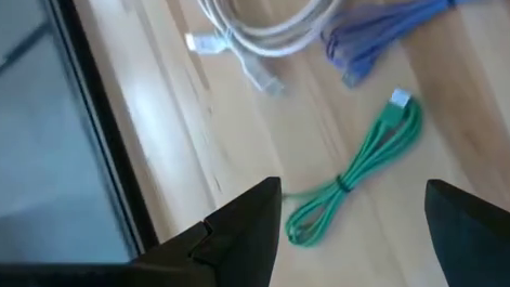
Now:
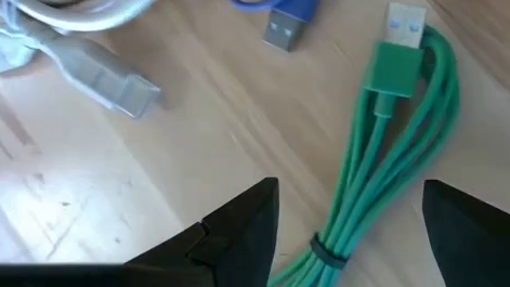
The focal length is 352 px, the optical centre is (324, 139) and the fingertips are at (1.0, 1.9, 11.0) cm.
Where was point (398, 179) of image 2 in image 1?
[381, 160]
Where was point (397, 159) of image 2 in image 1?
[382, 152]
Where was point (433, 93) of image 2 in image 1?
[405, 129]
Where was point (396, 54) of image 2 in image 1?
[393, 109]
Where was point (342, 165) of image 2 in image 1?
[360, 146]
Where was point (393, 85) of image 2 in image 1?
[389, 120]
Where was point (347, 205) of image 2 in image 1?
[356, 165]
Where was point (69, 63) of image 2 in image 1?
[247, 63]
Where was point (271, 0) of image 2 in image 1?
[347, 66]
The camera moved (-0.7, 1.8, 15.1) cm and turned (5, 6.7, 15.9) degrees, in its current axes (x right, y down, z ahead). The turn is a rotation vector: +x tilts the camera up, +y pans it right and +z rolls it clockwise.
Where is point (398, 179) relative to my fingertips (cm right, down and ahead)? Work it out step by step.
In image 1: (381, 160)
Lens distortion: small
Without the rotation = (381, 160) rotated by (-5, -6.7, -15.9) degrees = (348, 179)
Disparity in x = 348 - 398 = -50 px
Pixels from centre = 348 - 324 = 24 px
Depth = (focal length · move right - pixels from centre · move ahead) / disparity = (352 · (-0.7) - 24 · 15.1) / (-50) = (-246.4 - 362.4) / (-50) = -608.8 / (-50) = 12.2 cm
Right of the camera = (x - centre x) · depth / focal length = (398 - 324) · 12.2 / 352 = 2.6 cm
Down from the camera = (y - centre y) · depth / focal length = (179 - 139) · 12.2 / 352 = 1.4 cm
Offset = (right, down, depth) - fingertips = (2.6, 1.4, 12.2) - (1.0, 1.9, 11.0) = (1.6, -0.5, 1.2) cm
Between the fingers? maybe
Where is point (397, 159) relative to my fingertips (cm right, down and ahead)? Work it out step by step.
In image 1: (382, 152)
Lens distortion: small
Without the rotation = (382, 152) rotated by (-5, -6.7, -15.9) degrees = (347, 172)
Disparity in x = 347 - 397 = -50 px
Pixels from centre = 347 - 324 = 23 px
Depth = (focal length · move right - pixels from centre · move ahead) / disparity = (352 · (-0.7) - 23 · 15.1) / (-50) = (-246.4 - 347.3) / (-50) = -593.7 / (-50) = 11.9 cm
Right of the camera = (x - centre x) · depth / focal length = (397 - 324) · 11.9 / 352 = 2.5 cm
Down from the camera = (y - centre y) · depth / focal length = (159 - 139) · 11.9 / 352 = 0.7 cm
Offset = (right, down, depth) - fingertips = (2.5, 0.7, 11.9) - (1.0, 1.9, 11.0) = (1.5, -1.2, 0.9) cm
Between the fingers? maybe
